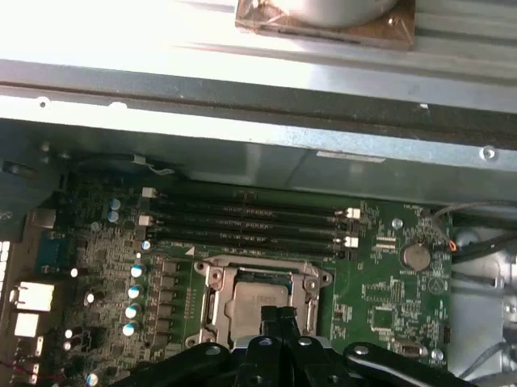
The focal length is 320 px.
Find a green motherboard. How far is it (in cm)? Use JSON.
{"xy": [374, 260], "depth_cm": 24.2}
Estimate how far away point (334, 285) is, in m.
0.239
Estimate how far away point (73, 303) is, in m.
0.232
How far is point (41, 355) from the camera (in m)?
0.216
